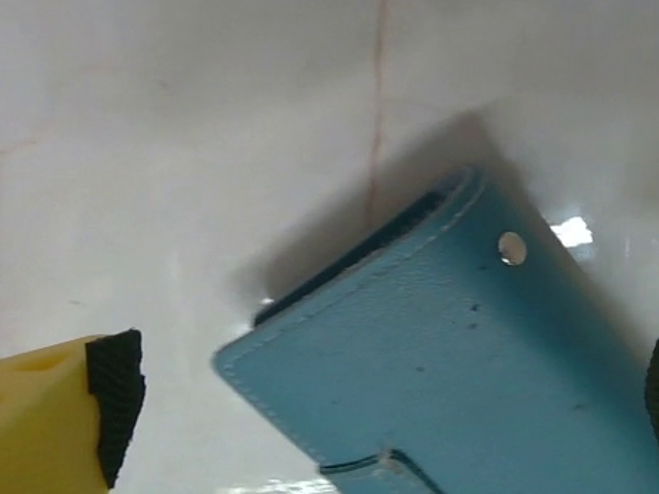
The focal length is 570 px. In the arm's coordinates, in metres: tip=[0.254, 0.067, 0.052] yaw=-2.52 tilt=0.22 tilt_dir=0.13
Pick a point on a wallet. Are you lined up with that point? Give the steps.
Wallet: pixel (444, 370)
Where the gripper would land: (413, 300)
Offset right in the image ≈ 0.006 m
Offset up in the image ≈ -0.017 m
Image right, in the arm's axes = (cos(yaw), sin(yaw)) = (cos(-2.52), sin(-2.52)) = (-0.813, -0.582)
Image up, in the arm's axes = (-sin(yaw), cos(yaw)) = (0.582, -0.813)
Move = offset right · image right + offset up · image up = 0.006 · (-0.813, -0.582) + (-0.017) · (0.582, -0.813) = (-0.015, 0.010) m
Target = tip + move = (0.254, 0.067) + (-0.015, 0.010) = (0.239, 0.077) m
Length of the move = √((-0.015)² + 0.010²) = 0.018 m
Lined up (within 0.02 m)? 0.018 < 0.02, so yes
